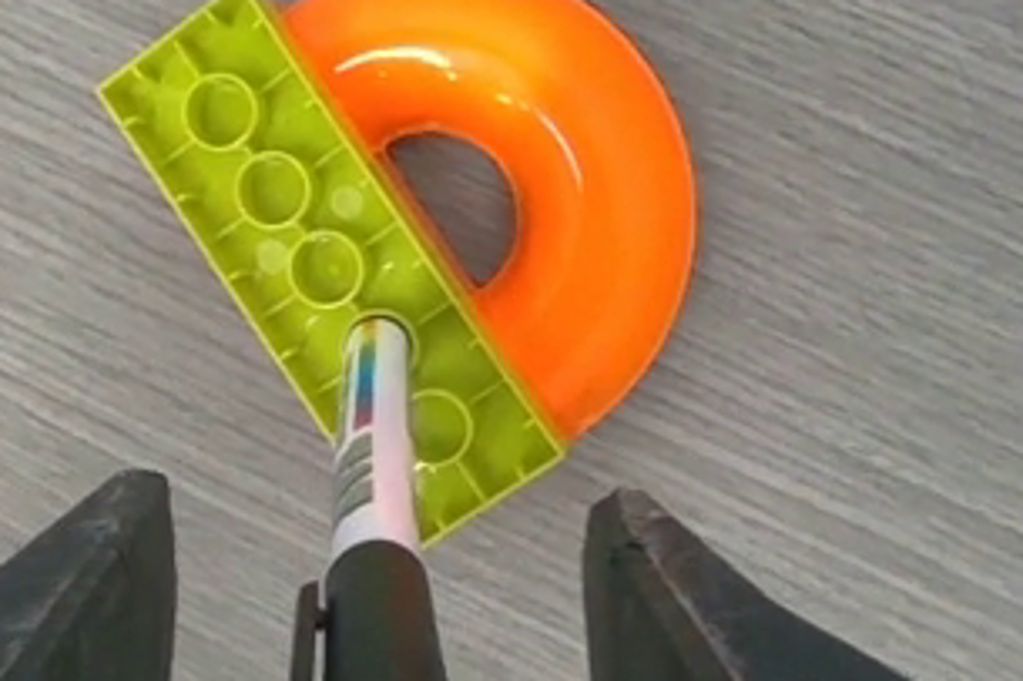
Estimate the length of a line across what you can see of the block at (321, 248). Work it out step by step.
Physical size ≈ 9.6 cm
Opposite edges: (173, 30), (494, 502)
Size in pixels = √((494 − 173)² + (502 − 30)²) = 571 px
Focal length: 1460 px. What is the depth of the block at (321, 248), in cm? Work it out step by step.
Distance from the camera = focal length × physical size / size in pixels = 1460 × 9.6 / 571 = 24.5 cm
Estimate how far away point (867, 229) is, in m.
0.259
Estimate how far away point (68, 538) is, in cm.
12.7
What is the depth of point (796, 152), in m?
0.260
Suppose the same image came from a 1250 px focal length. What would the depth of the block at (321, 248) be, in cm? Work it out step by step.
Distance from the camera = focal length × physical size / size in pixels = 1250 × 9.6 / 571 = 21.0 cm
